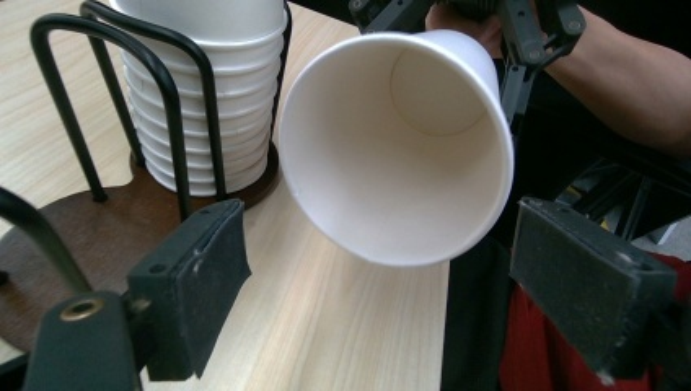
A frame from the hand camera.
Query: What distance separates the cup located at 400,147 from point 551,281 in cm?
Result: 12.1 cm
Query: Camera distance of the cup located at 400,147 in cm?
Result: 19.1 cm
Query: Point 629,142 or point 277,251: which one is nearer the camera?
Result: point 277,251
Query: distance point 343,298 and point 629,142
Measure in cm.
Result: 35.6 cm
